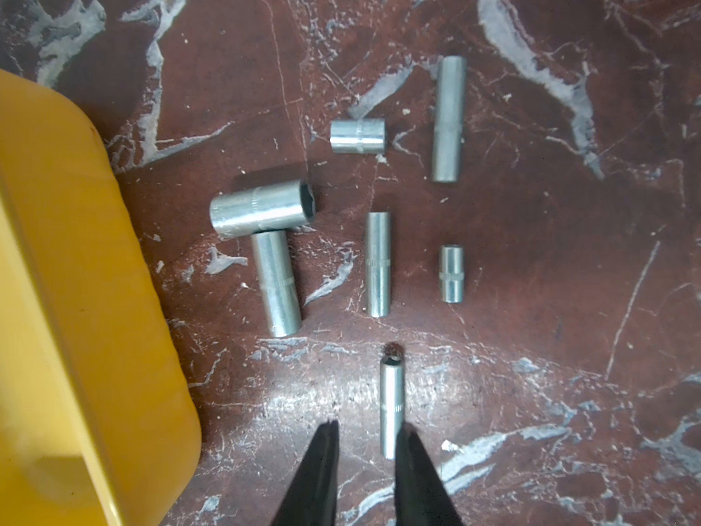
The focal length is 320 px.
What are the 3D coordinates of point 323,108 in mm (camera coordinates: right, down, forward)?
(-13, -69, 154)

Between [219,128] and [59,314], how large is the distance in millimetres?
101

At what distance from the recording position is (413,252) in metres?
0.155

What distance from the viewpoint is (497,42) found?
0.133m

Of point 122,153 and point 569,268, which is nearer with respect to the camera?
point 569,268

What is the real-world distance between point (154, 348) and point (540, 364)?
194 mm

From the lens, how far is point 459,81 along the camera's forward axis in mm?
130

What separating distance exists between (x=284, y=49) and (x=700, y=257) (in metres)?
0.203

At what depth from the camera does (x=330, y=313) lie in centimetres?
17.0

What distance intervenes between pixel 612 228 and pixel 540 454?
0.106m

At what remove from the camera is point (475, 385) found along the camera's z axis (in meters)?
0.158

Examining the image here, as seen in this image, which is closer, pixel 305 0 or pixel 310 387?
pixel 305 0

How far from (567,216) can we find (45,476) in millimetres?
338

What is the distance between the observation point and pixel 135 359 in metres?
0.160

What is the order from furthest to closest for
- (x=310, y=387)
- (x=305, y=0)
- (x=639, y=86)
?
(x=310, y=387) → (x=305, y=0) → (x=639, y=86)

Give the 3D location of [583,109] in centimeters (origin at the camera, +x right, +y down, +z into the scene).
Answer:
(9.8, -6.0, 13.0)

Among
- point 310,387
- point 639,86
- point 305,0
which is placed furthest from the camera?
point 310,387

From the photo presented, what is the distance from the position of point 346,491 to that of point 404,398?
0.222 ft

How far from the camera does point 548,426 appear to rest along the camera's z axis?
0.153 meters

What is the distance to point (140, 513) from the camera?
14.2 cm

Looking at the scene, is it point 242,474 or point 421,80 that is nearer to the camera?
point 421,80

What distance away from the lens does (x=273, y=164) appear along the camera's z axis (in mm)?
164

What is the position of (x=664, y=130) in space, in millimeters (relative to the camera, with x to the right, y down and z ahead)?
(128, -50, 125)
